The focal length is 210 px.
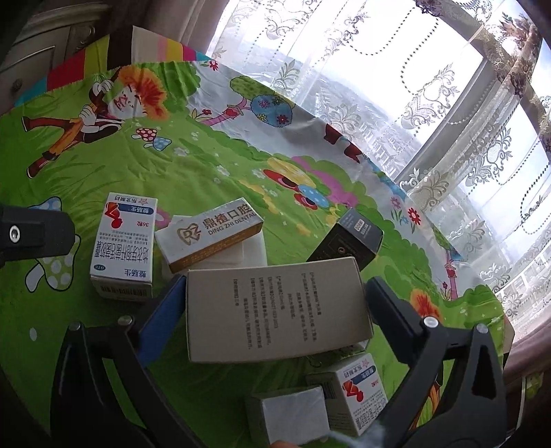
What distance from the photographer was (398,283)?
0.28 m

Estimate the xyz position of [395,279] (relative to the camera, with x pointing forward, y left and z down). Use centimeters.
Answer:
(28.2, -18.1, 10.1)

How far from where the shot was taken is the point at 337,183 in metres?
0.38

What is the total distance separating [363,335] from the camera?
0.286 feet

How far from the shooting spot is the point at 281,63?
0.41 m

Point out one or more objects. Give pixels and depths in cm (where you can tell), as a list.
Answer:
- white block [248, 252]: 16.4 cm
- black box [348, 241]: 14.5 cm
- small grey carton [293, 414]
- dental box [210, 238]: 14.0 cm
- grey box [276, 314]: 9.2 cm

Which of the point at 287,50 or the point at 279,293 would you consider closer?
the point at 279,293

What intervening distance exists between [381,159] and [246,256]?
0.45 metres

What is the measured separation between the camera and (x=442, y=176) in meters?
0.37

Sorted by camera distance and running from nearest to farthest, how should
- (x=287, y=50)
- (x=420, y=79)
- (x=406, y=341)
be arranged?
(x=406, y=341)
(x=420, y=79)
(x=287, y=50)

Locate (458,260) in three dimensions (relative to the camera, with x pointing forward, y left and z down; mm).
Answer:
(382, -451, 116)

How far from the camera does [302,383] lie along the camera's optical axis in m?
0.13

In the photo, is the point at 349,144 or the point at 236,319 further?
the point at 349,144

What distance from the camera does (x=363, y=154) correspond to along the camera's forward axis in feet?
1.41

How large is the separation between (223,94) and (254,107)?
0.07 m

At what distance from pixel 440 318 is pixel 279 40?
0.71m

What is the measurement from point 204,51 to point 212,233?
487mm

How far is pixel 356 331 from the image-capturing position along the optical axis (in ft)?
0.29
